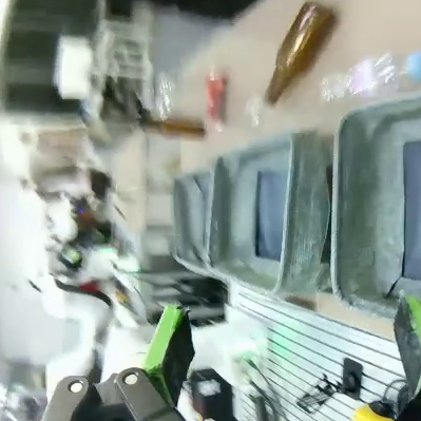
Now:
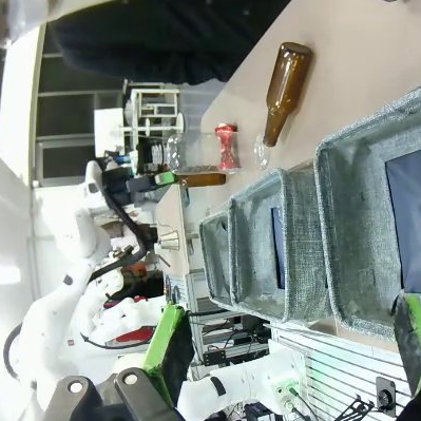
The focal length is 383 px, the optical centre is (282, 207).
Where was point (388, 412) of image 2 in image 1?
[353, 394]
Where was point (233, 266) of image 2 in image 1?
[212, 228]
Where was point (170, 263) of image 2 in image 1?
[126, 215]
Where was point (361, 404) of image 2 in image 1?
[328, 385]
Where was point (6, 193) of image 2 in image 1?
out of view
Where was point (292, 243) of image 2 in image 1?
[293, 212]
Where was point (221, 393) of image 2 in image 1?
hidden
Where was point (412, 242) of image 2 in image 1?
[420, 228]
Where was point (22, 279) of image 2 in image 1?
out of view
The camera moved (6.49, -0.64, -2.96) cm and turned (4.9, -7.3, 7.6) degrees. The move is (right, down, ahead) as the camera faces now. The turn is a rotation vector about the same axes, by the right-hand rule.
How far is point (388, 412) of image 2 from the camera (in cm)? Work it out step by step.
Match in image 1: (353, 394)
Lens distortion: too large to triangulate
Depth by eye ≈ 67.1 cm
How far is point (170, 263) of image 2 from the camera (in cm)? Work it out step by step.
Match in image 1: (126, 215)
Lens distortion: too large to triangulate
Depth by eye ≈ 261.0 cm
